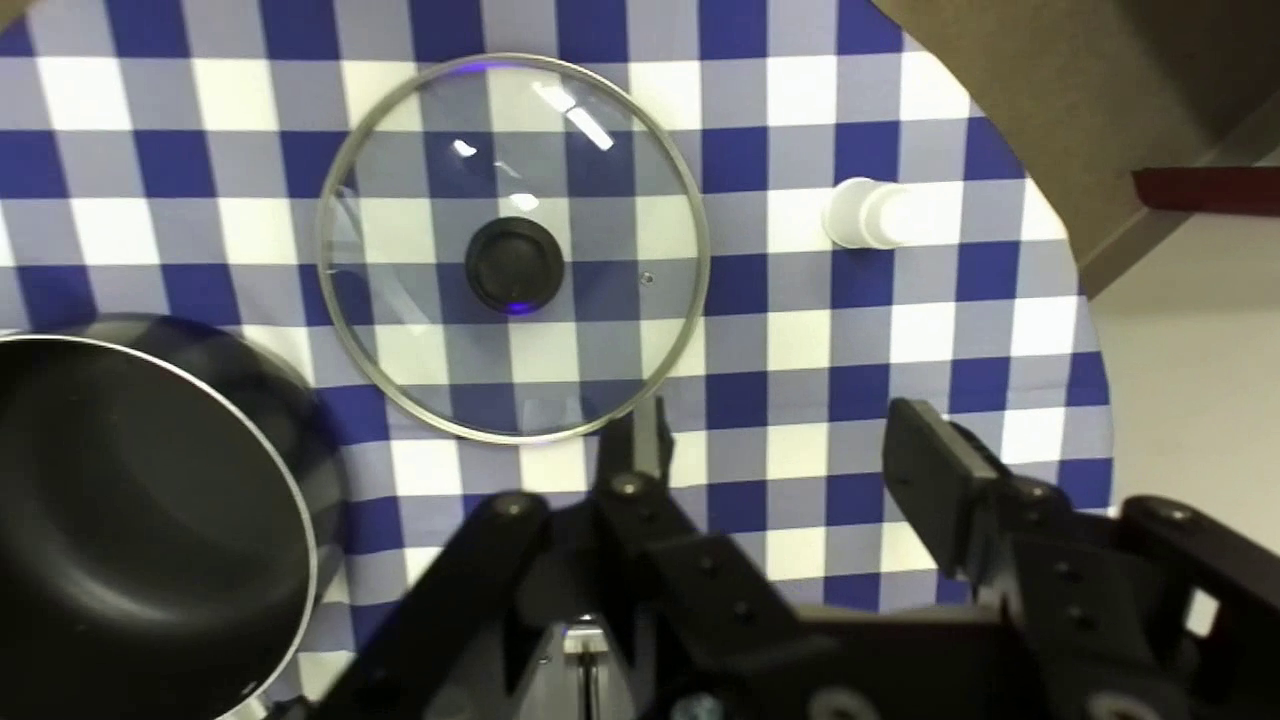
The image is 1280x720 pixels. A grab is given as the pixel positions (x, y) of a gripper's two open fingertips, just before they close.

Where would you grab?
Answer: [[465, 221], [568, 303]]

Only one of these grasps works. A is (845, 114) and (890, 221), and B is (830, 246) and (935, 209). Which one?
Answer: B

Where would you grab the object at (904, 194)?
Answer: [[864, 263], [888, 166]]

